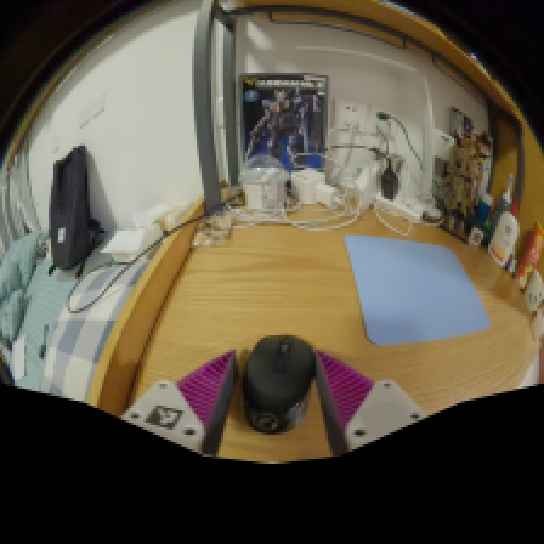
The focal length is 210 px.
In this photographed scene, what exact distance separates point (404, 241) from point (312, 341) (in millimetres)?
280

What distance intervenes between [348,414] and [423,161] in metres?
0.64

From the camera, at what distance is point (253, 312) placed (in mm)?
249

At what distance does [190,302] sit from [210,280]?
0.04 meters

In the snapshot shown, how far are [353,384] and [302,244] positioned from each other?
0.859 feet

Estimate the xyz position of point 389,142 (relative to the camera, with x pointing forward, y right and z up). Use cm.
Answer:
(43.5, 32.3, 35.6)

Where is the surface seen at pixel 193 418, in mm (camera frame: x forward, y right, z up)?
(72, -35, -66)

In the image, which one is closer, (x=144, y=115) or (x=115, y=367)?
(x=115, y=367)

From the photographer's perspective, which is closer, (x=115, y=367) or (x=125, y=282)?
(x=115, y=367)

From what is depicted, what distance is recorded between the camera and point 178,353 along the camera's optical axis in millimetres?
208

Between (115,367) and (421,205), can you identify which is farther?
(421,205)

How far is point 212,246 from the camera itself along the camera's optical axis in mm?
345

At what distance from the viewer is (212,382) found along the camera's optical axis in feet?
0.36

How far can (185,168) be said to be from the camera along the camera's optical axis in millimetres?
550

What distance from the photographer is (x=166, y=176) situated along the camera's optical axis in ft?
1.86

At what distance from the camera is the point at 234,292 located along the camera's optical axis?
0.892 ft

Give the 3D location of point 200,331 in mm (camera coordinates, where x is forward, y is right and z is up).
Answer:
(229, -83, -69)

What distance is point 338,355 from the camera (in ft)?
0.67

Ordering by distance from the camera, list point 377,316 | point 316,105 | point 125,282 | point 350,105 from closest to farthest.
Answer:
1. point 377,316
2. point 125,282
3. point 316,105
4. point 350,105

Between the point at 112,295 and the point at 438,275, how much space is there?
1.845ft

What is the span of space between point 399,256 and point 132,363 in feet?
1.37

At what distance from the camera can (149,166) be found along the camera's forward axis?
53.9cm

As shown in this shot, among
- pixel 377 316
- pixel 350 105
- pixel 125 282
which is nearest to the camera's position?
pixel 377 316
